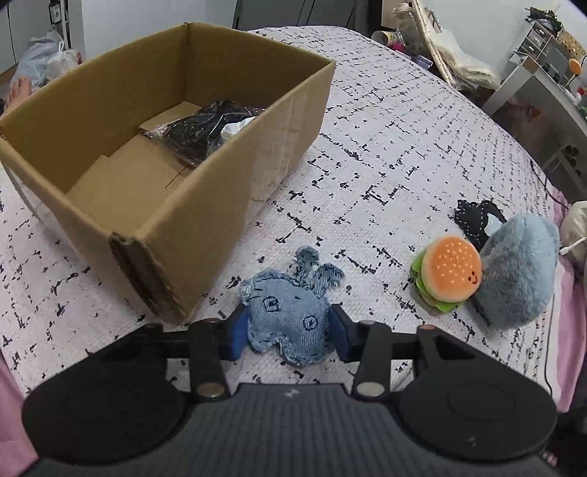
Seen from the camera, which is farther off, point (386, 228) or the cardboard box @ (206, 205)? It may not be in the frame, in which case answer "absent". point (386, 228)
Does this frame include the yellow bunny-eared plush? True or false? false
